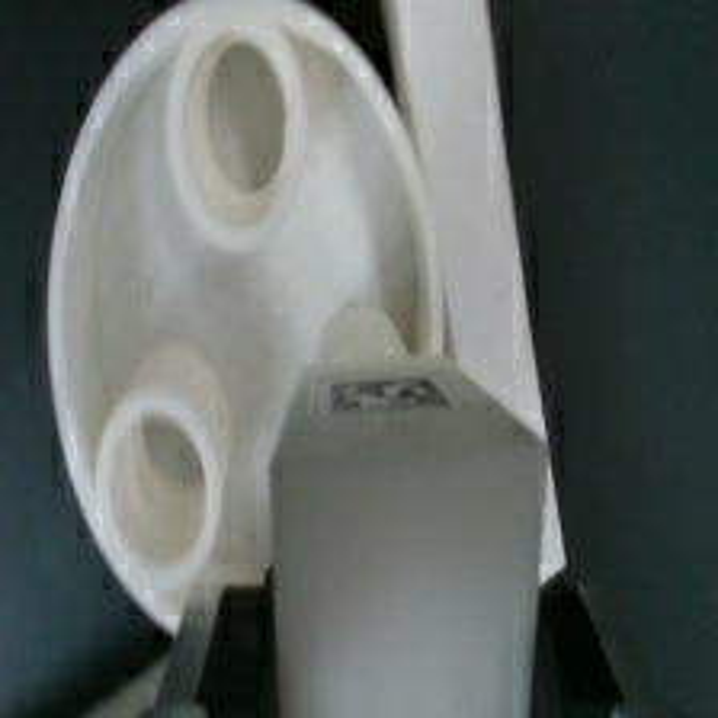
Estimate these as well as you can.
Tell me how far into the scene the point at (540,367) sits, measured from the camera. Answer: The camera is 17.5 cm from the point at (540,367).
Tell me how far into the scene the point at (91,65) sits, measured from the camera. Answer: The camera is 14.5 cm from the point at (91,65).
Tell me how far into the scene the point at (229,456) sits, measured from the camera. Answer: The camera is 15.9 cm from the point at (229,456).
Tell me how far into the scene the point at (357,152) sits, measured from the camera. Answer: The camera is 14.6 cm from the point at (357,152).
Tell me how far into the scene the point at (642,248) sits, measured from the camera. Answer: The camera is 17.1 cm from the point at (642,248).
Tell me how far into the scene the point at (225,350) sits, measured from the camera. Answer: The camera is 15.7 cm from the point at (225,350).
